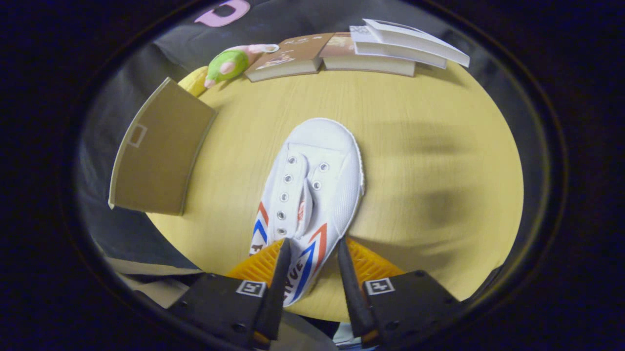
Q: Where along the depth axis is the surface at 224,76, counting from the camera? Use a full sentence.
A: The picture puts the surface at 224,76 at a depth of 279 millimeters.
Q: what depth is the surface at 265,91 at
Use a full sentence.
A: The depth at the surface at 265,91 is 250 millimeters.
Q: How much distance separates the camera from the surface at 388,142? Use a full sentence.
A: The surface at 388,142 sits 166 millimeters from the camera.
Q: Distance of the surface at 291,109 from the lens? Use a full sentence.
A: The surface at 291,109 lies at roughly 220 millimeters from the camera.
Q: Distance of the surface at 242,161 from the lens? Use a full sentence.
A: From where the picture was taken, the surface at 242,161 is about 220 millimeters away.
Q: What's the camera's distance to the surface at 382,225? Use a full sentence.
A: The depth at the surface at 382,225 is 145 millimeters.
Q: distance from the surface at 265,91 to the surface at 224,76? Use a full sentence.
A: The Euclidean distance from the surface at 265,91 to the surface at 224,76 measures 194 millimeters.
